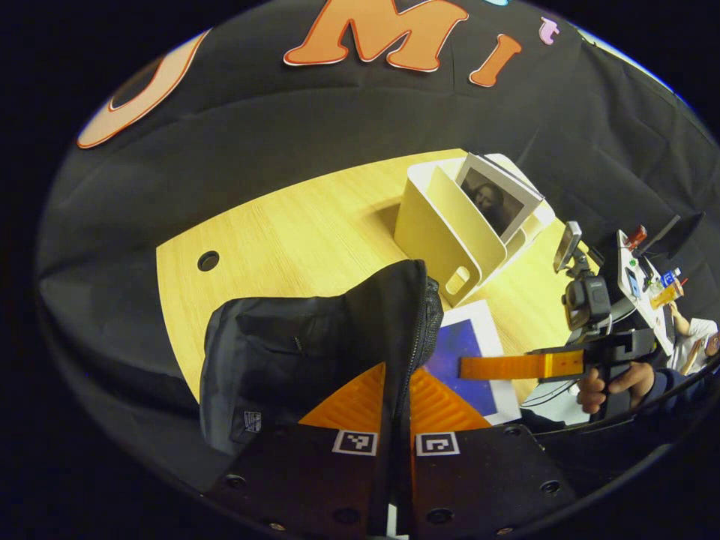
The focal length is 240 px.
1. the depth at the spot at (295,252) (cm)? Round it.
Depth: 51 cm.
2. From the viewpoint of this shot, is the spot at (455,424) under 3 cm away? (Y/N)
N
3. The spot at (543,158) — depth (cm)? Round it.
It's 68 cm away.
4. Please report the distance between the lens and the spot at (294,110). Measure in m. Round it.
Close to 0.38 m.
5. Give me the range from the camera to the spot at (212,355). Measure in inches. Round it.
Somewhere near 12 in.
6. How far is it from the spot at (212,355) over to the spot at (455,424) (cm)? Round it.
roughly 37 cm
